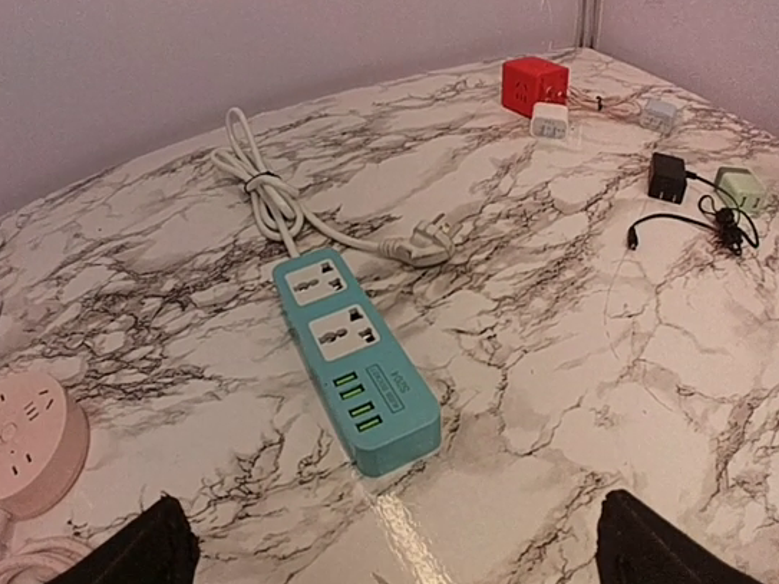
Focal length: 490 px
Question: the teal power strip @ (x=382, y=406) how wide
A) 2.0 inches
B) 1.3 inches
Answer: A)

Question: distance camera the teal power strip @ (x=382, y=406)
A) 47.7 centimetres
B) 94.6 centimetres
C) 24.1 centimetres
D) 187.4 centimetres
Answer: C)

